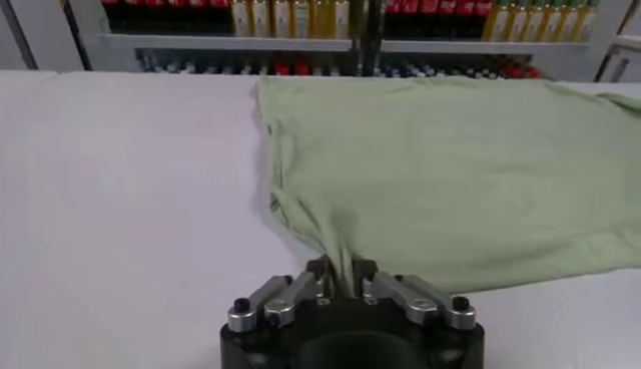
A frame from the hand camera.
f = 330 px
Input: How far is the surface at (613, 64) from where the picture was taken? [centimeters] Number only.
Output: 122.7
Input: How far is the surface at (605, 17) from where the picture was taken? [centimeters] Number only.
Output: 127.1
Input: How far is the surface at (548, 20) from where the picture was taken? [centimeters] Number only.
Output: 126.7
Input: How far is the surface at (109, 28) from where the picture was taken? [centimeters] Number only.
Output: 119.0
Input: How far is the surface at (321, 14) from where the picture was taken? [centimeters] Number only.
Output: 115.2
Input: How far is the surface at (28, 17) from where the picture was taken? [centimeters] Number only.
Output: 164.2
